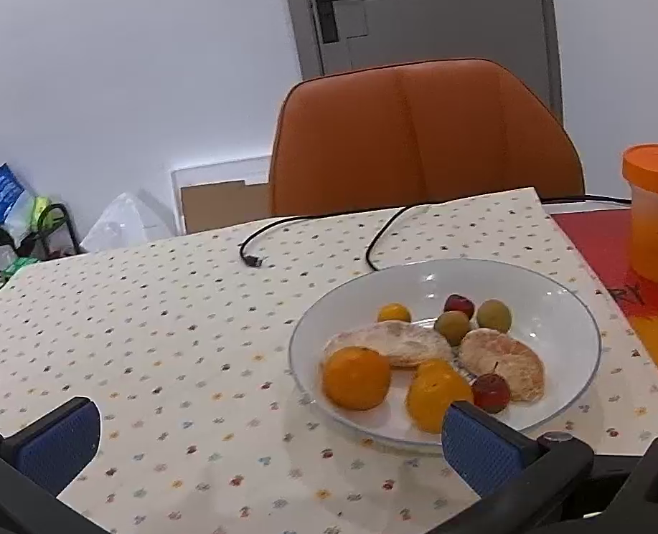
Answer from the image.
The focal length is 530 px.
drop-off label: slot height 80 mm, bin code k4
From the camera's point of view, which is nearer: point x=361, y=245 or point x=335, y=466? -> Point x=335, y=466
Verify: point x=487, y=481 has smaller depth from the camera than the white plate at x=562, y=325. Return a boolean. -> True
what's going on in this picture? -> a gripper is reaching over a table with a patterned cloth, where a white dish holds some fruit and a couple of pale, bread-like pieces, with an orange-brown chair behind it.
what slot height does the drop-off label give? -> 80 mm
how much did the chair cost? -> i can't tell the chair's price from a photo.
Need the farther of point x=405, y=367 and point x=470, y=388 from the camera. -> Point x=405, y=367
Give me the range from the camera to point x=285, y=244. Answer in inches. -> Around 23.5 inches
